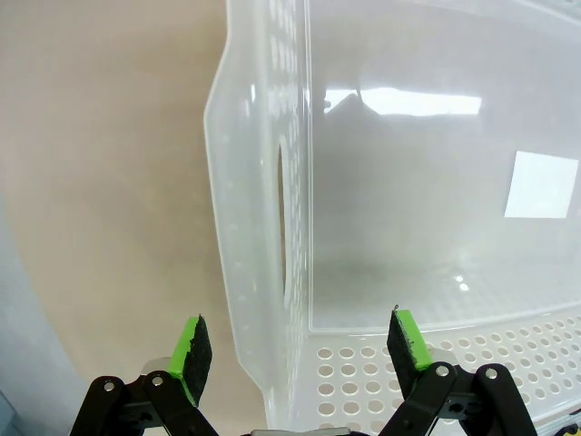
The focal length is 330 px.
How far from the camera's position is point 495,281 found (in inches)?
6.53

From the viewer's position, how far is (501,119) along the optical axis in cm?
12.8

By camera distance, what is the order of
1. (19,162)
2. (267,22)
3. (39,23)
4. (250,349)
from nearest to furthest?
(267,22)
(250,349)
(39,23)
(19,162)

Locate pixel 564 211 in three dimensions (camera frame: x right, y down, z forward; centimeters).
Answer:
(16.1, -0.7, 14.5)

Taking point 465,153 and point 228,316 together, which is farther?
point 228,316

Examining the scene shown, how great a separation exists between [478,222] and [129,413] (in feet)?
0.570

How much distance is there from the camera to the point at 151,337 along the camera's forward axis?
0.647 ft

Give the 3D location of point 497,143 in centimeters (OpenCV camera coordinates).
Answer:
(10.0, -3.8, 13.3)

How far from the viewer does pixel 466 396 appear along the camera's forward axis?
0.082 m

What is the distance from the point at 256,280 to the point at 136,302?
13.8 cm

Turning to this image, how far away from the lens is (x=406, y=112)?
0.132 metres

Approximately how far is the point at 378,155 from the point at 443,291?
0.290 ft

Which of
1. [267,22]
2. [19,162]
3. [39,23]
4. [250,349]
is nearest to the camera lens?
[267,22]

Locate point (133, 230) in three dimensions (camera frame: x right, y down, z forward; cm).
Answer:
(-8.4, 0.4, 16.3)

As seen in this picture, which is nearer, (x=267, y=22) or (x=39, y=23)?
(x=267, y=22)

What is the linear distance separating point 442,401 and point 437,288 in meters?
0.104

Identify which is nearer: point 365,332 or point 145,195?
point 145,195

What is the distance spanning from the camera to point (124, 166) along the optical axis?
148 millimetres

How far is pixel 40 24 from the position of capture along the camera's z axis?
0.114m

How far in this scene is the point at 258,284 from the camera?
0.085m

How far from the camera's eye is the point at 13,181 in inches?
6.04

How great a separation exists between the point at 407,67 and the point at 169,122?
0.108 m

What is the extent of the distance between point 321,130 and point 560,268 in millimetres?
179
